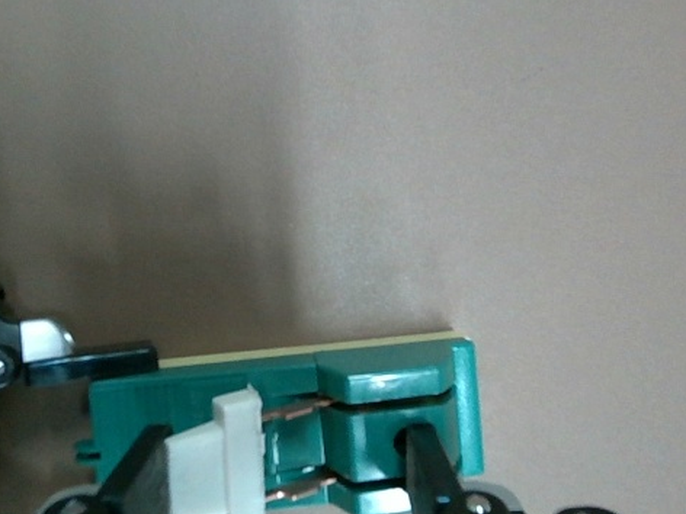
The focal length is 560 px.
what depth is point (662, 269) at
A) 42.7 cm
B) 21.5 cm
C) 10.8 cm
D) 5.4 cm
B
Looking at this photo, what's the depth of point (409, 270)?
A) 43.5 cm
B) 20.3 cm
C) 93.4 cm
B
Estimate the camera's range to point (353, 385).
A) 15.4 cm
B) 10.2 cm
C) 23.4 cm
A
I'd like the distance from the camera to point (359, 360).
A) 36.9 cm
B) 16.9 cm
B
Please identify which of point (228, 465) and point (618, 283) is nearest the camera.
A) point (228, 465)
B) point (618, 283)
A
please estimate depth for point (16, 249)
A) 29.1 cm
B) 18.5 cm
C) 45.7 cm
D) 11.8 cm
B
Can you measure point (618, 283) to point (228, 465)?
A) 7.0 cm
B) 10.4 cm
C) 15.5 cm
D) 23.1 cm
C
